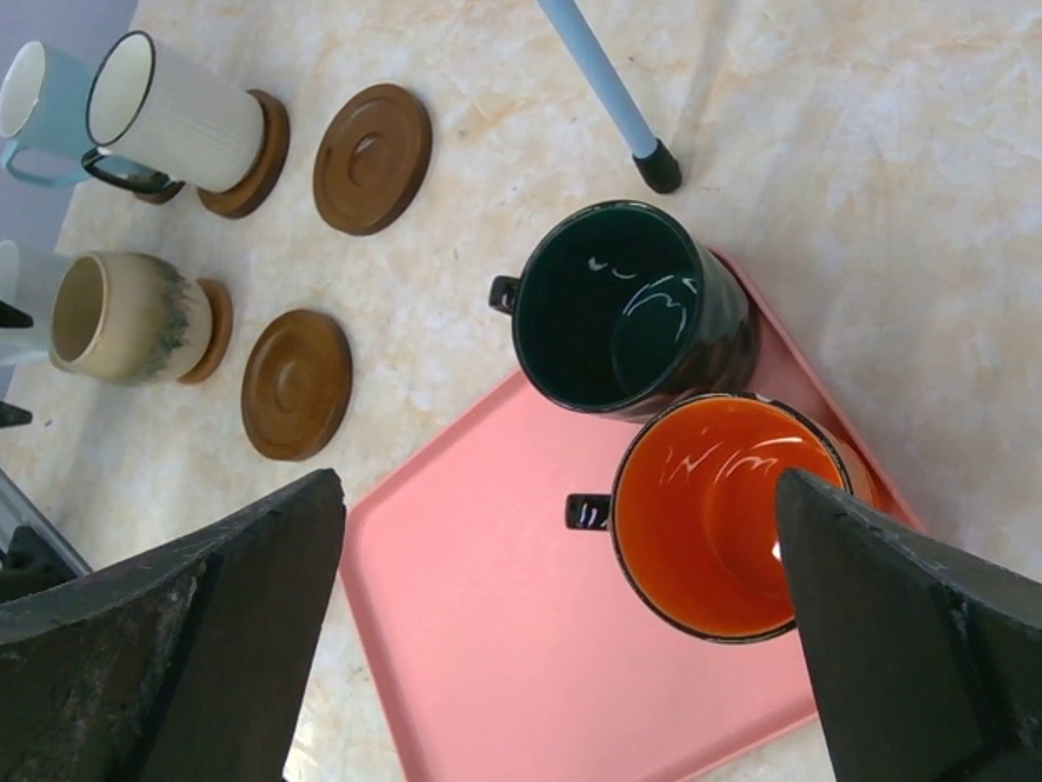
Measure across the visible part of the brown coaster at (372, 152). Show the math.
Actual size ≈ 10.8 cm
Opposite edges: (337, 229), (407, 90)
Size in the image = √((407 - 337)² + (229 - 90)²) = 156 px
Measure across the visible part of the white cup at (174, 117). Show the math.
Actual size ≈ 8.2 cm
Opposite edges: (148, 163), (203, 68)
Size in the image = √((203 - 148)² + (163 - 68)²) = 110 px
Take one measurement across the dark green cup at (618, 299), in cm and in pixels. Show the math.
Actual size ≈ 9.1 cm
Opposite edges: (575, 213), (670, 402)
Size in the image = √((670 - 575)² + (402 - 213)²) = 212 px
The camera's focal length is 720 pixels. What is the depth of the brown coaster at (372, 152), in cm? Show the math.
Depth = focal length × actual size / size in the image = 720 × 10.8 / 156 = 49.8 cm
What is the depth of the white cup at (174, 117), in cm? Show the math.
Depth = focal length × actual size / size in the image = 720 × 8.2 / 110 = 53.7 cm
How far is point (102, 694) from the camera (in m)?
0.071
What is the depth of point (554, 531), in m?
0.389
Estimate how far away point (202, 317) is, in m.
0.560
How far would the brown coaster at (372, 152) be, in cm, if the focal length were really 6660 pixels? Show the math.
Depth = focal length × actual size / size in the image = 6660 × 10.8 / 156 = 461.1 cm
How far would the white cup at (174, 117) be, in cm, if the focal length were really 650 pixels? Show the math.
Depth = focal length × actual size / size in the image = 650 × 8.2 / 110 = 48.5 cm
